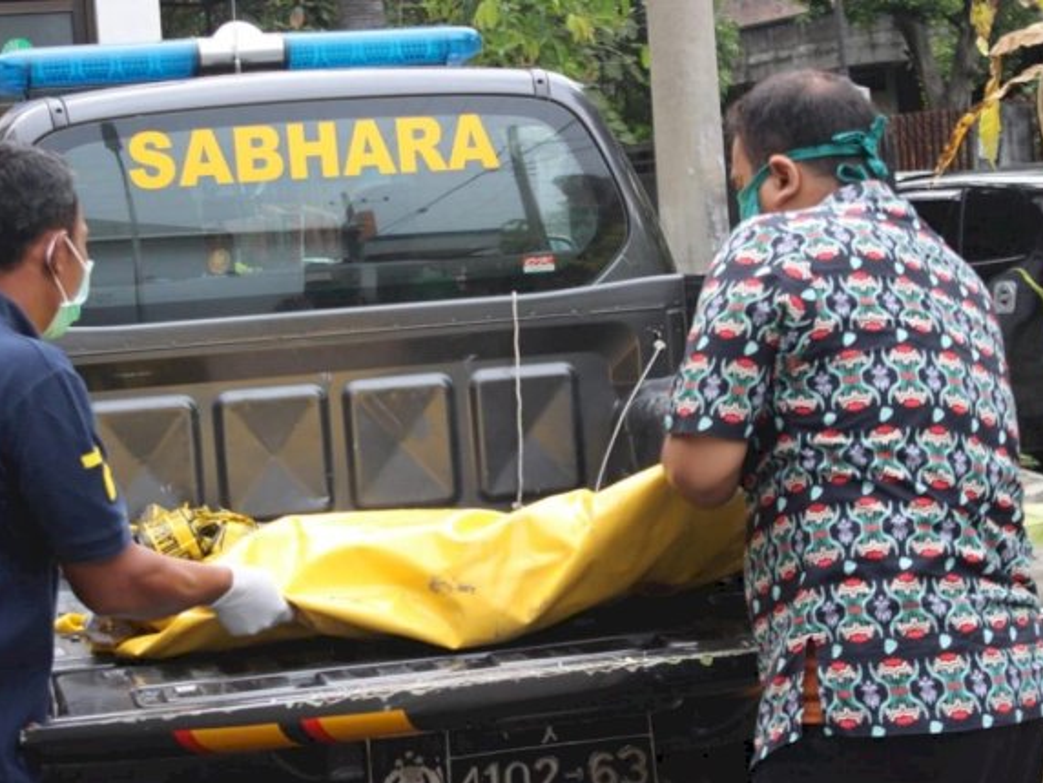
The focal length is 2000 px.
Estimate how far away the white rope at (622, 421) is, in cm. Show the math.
Edge pixels: (662, 338), (593, 487)
Physical span ≈ 40.7 cm
Span in the image = √((662 - 593)² + (487 - 338)²) = 164 px
Depth = focal length · physical span / span in the image = 2000 · 40.7 / 164 = 496.3 cm
